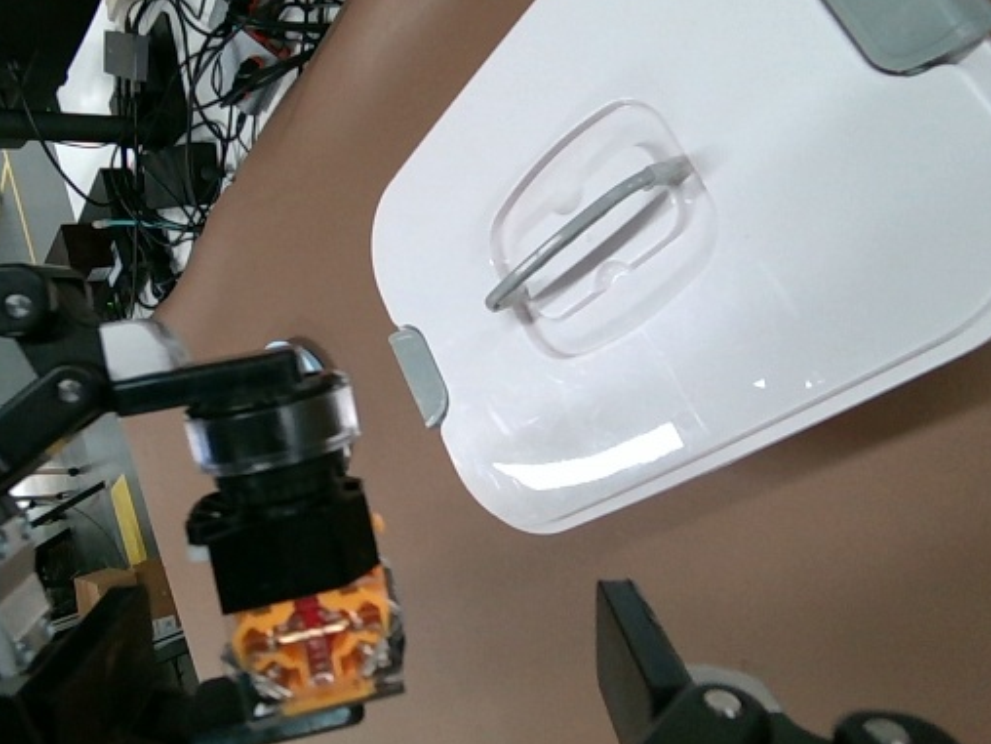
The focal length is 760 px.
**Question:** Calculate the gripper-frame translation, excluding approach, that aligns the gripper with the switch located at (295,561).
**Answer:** 16mm left, then 11mm up.

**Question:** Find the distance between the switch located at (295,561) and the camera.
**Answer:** Approximately 156mm.

